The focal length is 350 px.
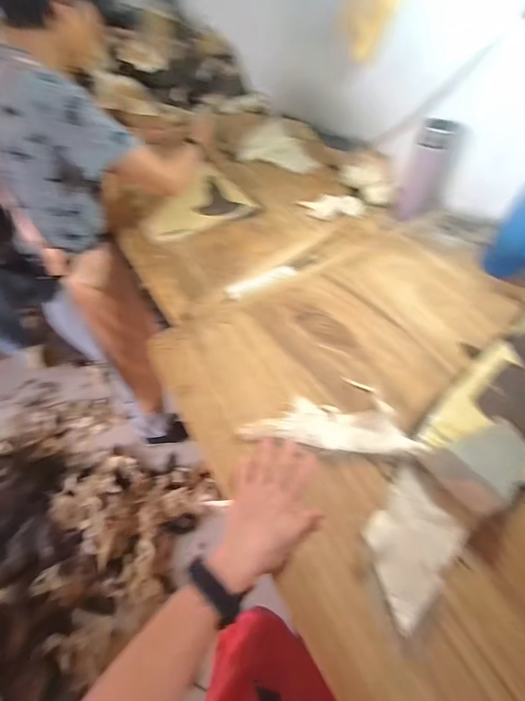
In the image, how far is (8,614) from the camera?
1.104 m

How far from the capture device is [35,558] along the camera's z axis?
1262 mm

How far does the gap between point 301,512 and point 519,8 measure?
0.839m

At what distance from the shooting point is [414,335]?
65.1cm

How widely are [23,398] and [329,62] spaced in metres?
1.874

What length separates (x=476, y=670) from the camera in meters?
0.390

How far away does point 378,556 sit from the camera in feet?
1.445

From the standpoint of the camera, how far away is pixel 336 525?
46.8cm

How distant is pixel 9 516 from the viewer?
1.338 metres

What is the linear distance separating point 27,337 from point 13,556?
943 millimetres

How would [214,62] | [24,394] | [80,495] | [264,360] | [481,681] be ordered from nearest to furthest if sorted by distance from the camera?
1. [481,681]
2. [264,360]
3. [214,62]
4. [80,495]
5. [24,394]

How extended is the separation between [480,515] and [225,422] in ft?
1.196

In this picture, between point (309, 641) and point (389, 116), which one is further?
point (389, 116)

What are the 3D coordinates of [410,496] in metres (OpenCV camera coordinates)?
(0.203, 0.199, 0.486)

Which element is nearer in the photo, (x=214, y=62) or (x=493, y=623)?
(x=493, y=623)

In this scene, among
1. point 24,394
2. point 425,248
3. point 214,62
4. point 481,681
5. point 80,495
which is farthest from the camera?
point 24,394

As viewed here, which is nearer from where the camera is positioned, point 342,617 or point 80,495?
point 342,617

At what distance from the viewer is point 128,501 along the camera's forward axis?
1.398 metres

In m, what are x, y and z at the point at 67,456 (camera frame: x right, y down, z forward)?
(-0.846, 0.460, 1.535)

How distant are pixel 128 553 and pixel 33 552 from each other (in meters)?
0.336

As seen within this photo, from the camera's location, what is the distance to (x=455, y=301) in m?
0.699

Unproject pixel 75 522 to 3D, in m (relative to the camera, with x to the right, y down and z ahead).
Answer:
(-0.707, 0.651, 1.343)

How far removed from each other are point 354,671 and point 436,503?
22.0 cm
